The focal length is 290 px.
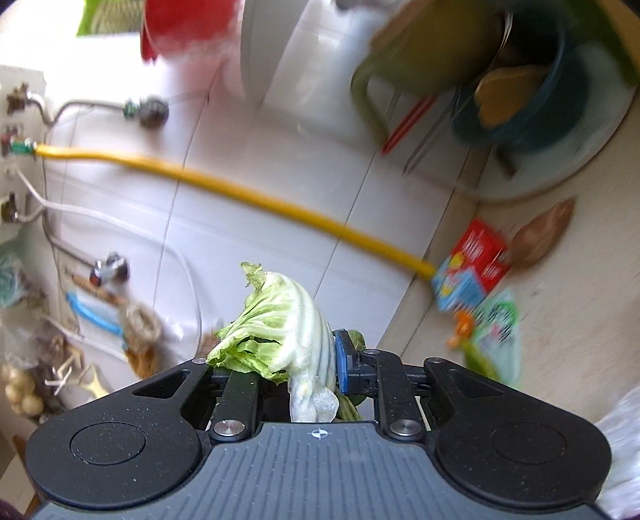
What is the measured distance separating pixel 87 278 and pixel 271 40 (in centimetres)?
47.8

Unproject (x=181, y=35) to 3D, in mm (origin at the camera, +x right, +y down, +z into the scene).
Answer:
(-126, -214, 187)

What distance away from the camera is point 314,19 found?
0.30m

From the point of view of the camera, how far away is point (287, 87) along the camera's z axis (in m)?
0.34

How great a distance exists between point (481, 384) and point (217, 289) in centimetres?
42.2

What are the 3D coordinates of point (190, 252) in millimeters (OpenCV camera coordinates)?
(-195, -26, 421)

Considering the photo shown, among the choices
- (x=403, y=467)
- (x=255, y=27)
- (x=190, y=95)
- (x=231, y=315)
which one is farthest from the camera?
(x=231, y=315)

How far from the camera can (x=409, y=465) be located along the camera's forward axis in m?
0.05

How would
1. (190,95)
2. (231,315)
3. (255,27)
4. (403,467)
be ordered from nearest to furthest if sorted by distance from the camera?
(403,467)
(255,27)
(190,95)
(231,315)

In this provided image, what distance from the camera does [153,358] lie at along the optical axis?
422 millimetres

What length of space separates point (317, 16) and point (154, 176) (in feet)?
1.08

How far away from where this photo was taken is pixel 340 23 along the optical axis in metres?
0.31

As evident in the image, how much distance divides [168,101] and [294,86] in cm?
18.5

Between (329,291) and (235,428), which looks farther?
(329,291)

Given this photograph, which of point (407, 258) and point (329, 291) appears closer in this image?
point (407, 258)

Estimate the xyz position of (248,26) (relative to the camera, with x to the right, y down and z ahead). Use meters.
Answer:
(-0.060, -0.201, 0.181)

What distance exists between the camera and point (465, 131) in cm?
29.2

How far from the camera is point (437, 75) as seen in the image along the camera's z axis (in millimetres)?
226

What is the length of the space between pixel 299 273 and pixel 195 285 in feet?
0.54

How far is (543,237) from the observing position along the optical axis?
219 mm

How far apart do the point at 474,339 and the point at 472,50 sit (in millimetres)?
301

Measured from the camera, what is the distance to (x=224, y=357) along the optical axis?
8.8 centimetres

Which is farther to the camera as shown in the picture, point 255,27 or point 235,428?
point 255,27
